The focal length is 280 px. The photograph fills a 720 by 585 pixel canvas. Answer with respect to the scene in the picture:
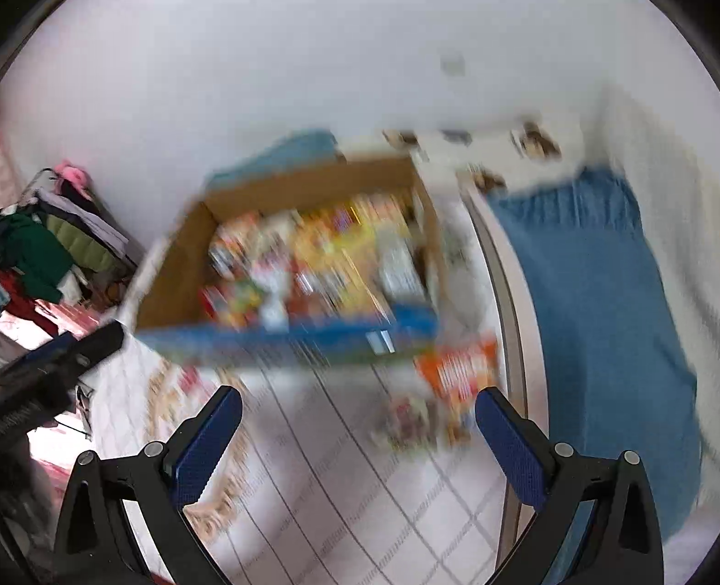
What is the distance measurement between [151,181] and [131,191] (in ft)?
0.711

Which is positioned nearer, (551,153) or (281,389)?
(281,389)

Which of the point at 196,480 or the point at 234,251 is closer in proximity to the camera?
the point at 196,480

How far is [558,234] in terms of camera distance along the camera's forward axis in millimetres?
742

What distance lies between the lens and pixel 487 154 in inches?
34.78

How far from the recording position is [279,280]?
1.161ft

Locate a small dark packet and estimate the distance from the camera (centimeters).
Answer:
[410,422], 26.1 centimeters

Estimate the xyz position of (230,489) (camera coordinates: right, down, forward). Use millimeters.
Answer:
(-149, 224, 242)

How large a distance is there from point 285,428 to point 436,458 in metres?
0.165

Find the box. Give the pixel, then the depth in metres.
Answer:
(176, 280), 0.321 metres

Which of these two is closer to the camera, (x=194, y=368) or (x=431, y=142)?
(x=194, y=368)

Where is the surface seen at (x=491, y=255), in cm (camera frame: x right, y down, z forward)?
(17.8, -5.2, 35.2)

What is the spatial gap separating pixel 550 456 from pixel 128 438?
1.679 feet

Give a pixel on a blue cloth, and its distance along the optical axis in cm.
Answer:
(597, 289), 59.5 cm

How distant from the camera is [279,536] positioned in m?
0.211

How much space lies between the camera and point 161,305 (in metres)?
0.289

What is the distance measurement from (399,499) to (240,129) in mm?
1345

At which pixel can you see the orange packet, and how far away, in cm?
[460, 367], 27.6 cm

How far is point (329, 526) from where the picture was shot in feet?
0.704

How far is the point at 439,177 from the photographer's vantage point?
91.3 centimetres

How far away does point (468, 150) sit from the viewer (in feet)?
2.989
